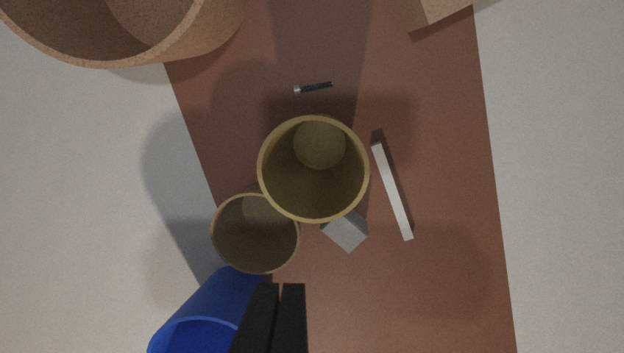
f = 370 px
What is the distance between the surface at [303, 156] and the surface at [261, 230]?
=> 75 mm
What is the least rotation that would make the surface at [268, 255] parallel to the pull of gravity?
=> 9°
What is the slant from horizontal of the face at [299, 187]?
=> 82°
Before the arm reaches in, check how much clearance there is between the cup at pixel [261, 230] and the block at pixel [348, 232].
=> 16 mm
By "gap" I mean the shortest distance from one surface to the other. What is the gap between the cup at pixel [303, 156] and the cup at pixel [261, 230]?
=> 6 mm
